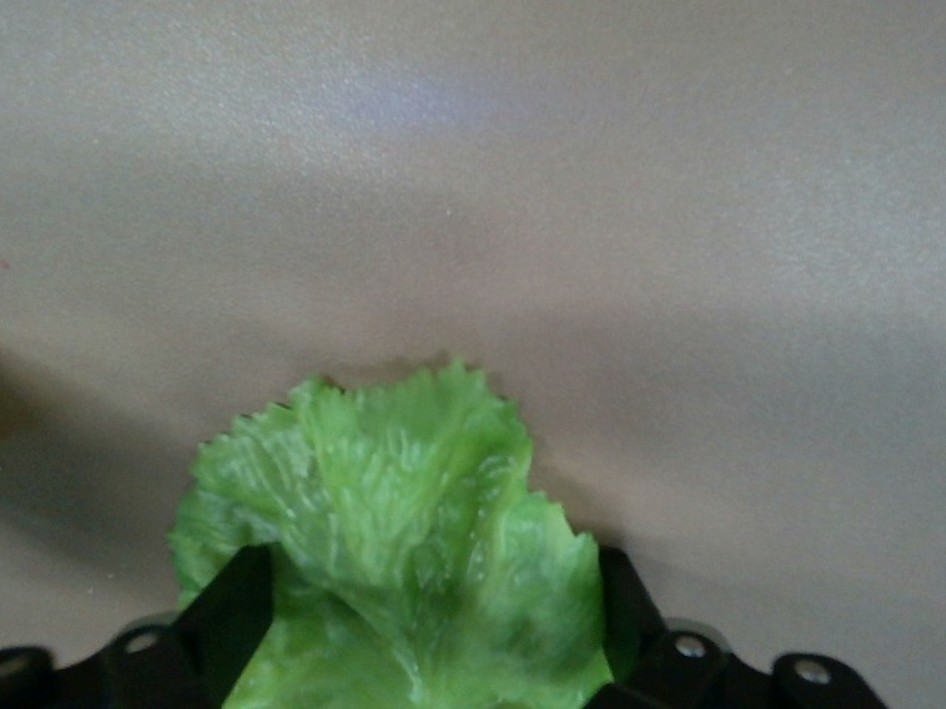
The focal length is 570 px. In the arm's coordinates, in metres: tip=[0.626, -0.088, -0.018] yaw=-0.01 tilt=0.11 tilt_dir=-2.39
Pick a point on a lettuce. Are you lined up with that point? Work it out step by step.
Lettuce: at (438, 587)
Where the gripper would land: (438, 564)
Offset right in the image ~ 0.005 m
Offset up in the image ~ 0.015 m (measured parallel to the ground, though from here the point appears below the landing spot)
Image right, in the arm's axes = (cos(yaw), sin(yaw)) = (cos(-0.01), sin(-0.01)) = (1.000, -0.010)
Image up, in the arm's axes = (-sin(yaw), cos(yaw)) = (0.010, 1.000)
Move = offset right * image right + offset up * image up = 0.005 * (1.000, -0.010) + 0.015 * (0.010, 1.000) = (0.005, 0.015) m
New position = tip + move = (0.626, -0.088) + (0.005, 0.015) = (0.631, -0.073) m
Distance to move = sqrt(0.005**2 + 0.015**2) = 0.016 m
Lined up (within 0.02 m)? 0.016 < 0.02, so yes
